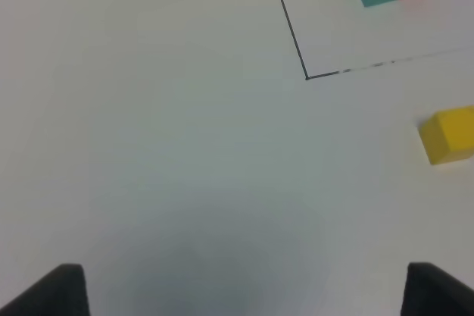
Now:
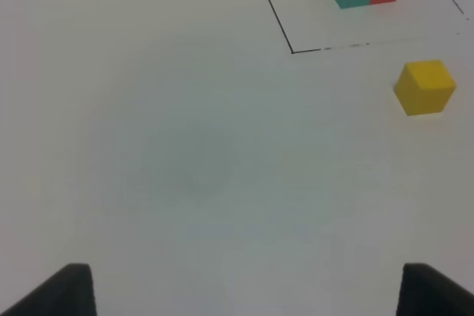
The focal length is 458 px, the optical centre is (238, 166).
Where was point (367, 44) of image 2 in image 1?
[393, 61]
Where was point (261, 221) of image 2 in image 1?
[273, 306]
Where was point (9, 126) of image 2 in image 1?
[1, 195]
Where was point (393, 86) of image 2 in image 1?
[418, 125]
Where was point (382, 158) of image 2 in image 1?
[399, 223]
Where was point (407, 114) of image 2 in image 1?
[430, 163]
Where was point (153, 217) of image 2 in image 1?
[163, 306]
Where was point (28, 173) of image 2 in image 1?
[30, 257]
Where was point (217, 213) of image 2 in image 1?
[228, 298]
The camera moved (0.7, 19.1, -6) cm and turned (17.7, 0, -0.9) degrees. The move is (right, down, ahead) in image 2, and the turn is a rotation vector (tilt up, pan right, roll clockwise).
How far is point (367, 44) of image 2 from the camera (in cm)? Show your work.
Same point in image 1: (393, 61)
Lens distortion: small
Without the rotation = (393, 61) rotated by (-17.7, 0, 0.9) degrees = (390, 207)
Shift in y = 207 - 44 = 163 px
Pixels from centre = 207 - 166 = 41 px
Depth = (focal length * move down - pixels from centre * move ahead) / shift = (458 * 19.1 - 41 * (-6)) / 163 = (8747.8 - (-246)) / 163 = 8993.8 / 163 = 55.2 cm
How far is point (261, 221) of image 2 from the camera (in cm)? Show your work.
Same point in image 1: (273, 306)
Lens distortion: small
Without the rotation = (273, 306) rotated by (-17.7, 0, 0.9) degrees = (275, 484)
Shift in y = 484 - 221 = 263 px
Pixels from centre = 484 - 166 = 318 px
Depth = (focal length * move down - pixels from centre * move ahead) / shift = (458 * 19.1 - 318 * (-6)) / 263 = (8747.8 - (-1908)) / 263 = 10655.8 / 263 = 40.5 cm
